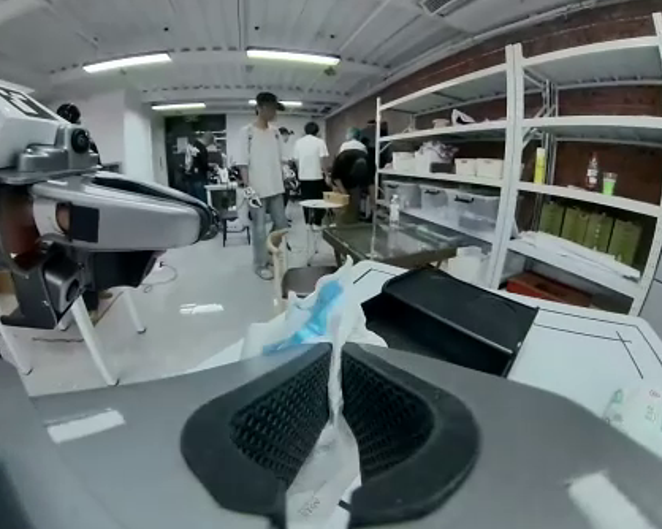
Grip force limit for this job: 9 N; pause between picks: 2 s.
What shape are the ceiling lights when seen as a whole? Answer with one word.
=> Rectangular
Hey, which is nearer the camera, the black box at [453, 314] or point [369, 86]?
=> black box at [453, 314]
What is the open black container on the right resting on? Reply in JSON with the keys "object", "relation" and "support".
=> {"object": "black container", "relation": "on", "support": "white table"}
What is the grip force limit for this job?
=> The grip force limit is 9 N.
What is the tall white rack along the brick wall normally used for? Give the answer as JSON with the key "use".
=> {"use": "storing things on shelves"}
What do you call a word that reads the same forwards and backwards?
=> A palindrome
